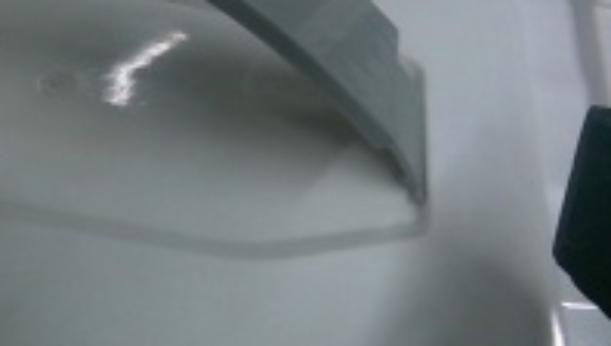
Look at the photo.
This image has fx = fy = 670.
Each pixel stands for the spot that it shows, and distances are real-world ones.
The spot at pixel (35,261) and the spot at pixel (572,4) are 122 millimeters apart.
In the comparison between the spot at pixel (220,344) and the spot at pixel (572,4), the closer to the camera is the spot at pixel (220,344).
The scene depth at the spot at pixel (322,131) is 124 millimeters.
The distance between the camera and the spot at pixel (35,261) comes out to 100 millimeters.
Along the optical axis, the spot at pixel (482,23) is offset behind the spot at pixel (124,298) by 45 millimeters.
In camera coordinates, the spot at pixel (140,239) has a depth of 107 millimeters.
